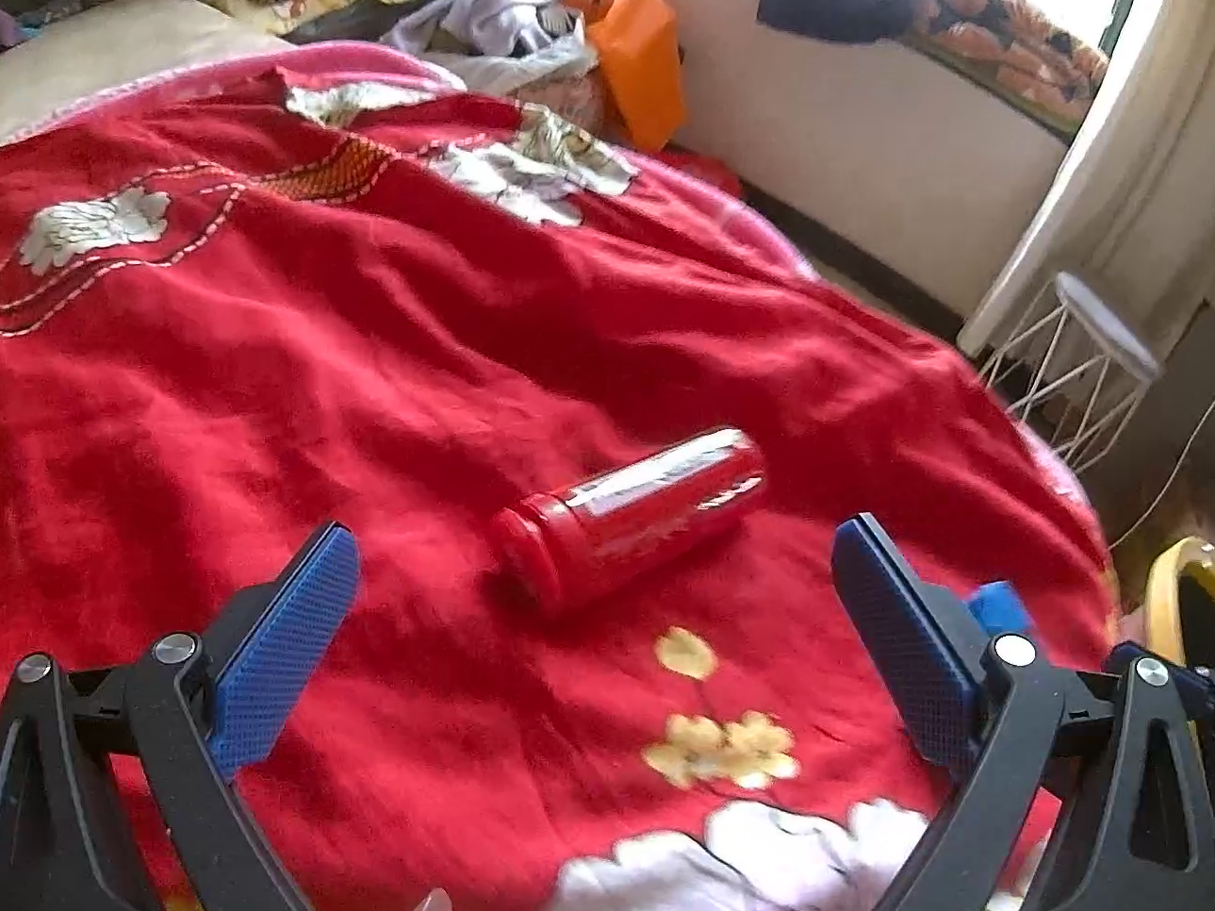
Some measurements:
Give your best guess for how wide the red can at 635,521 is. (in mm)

About 32 millimetres across.

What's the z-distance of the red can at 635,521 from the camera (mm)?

That's 165 millimetres.

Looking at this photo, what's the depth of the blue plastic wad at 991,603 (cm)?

Its depth is about 17.2 centimetres.

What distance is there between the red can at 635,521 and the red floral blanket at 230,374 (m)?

It comes to 0.151 metres.

